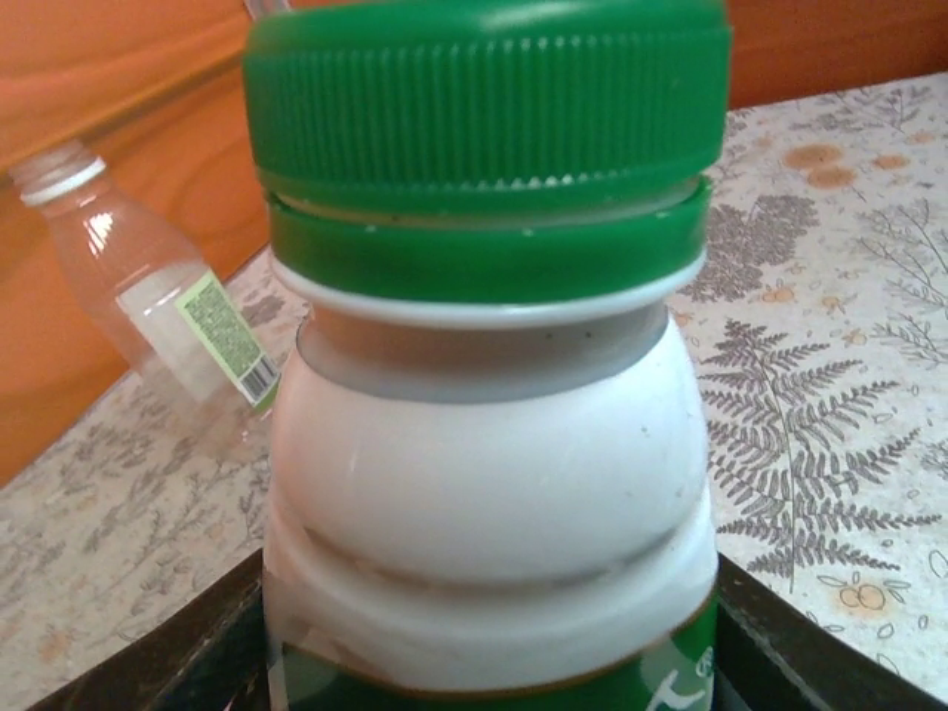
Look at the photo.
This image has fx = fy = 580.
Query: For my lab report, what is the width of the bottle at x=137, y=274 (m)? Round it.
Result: Approx. 0.07 m.
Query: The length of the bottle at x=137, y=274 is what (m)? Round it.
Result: Approx. 0.18 m.
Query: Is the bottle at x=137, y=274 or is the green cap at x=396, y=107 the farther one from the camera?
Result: The bottle.
